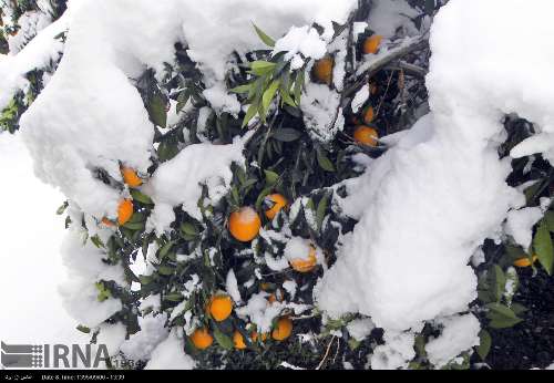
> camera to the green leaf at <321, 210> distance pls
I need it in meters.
1.45
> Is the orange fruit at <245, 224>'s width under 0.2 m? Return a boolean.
True
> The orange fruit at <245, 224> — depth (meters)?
1.47
